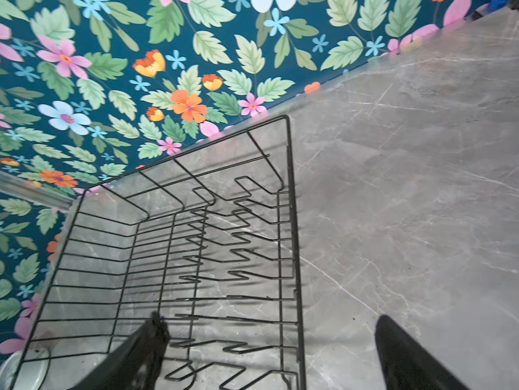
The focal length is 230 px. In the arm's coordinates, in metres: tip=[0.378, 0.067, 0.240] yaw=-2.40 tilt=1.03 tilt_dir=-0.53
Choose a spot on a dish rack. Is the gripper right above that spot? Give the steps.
Dish rack: pixel (179, 243)
Spot straight below the gripper: (351, 326)
Error right in the image ~ -0.304 m
Error up in the image ~ 0.139 m
Image right, in the arm's axes = (cos(yaw), sin(yaw)) = (cos(-2.40), sin(-2.40)) = (-0.737, -0.675)
Image up, in the arm's axes = (-sin(yaw), cos(yaw)) = (0.675, -0.737)
Move = error right * image right + error up * image up = -0.304 * (-0.737, -0.675) + 0.139 * (0.675, -0.737) = (0.318, 0.103) m
Goal = tip + move = (0.378, 0.067) + (0.318, 0.103) = (0.696, 0.170) m
Length of the move = sqrt(0.318**2 + 0.103**2) = 0.334 m
Lined up (within 0.02 m)? 0.334 >= 0.02, so no
